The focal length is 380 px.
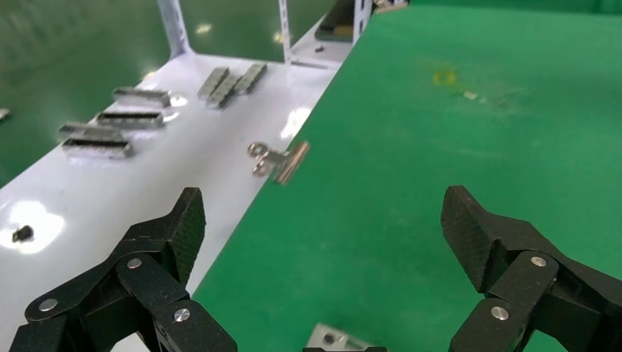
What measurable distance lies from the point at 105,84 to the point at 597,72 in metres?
2.40

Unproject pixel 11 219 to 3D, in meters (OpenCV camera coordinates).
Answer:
(-0.417, 0.060, 0.504)

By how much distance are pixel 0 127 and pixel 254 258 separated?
7.639ft

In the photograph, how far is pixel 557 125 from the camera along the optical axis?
0.46 m

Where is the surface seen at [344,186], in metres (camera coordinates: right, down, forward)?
(0.035, 0.011, 0.400)

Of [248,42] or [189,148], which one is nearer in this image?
[189,148]

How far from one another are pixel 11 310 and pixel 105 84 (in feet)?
7.09

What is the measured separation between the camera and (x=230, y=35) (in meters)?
2.57

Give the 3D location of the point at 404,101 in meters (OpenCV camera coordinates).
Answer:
(0.126, -0.101, 0.513)

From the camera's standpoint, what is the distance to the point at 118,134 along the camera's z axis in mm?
596

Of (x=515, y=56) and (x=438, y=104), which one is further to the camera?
(x=515, y=56)

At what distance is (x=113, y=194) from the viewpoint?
527 mm

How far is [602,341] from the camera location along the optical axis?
0.10 meters

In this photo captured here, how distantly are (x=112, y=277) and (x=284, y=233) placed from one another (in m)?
0.25

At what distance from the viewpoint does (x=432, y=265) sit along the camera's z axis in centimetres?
32.7

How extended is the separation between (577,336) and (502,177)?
1.084ft

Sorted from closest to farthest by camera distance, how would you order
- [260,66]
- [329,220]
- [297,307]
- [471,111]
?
[297,307], [329,220], [471,111], [260,66]

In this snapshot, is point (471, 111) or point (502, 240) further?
point (471, 111)

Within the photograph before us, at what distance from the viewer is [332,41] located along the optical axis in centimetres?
156.4

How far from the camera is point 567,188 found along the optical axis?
39.0 centimetres

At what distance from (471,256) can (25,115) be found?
2547mm

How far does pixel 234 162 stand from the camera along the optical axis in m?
0.57

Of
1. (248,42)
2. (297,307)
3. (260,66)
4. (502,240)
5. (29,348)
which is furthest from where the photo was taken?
(248,42)
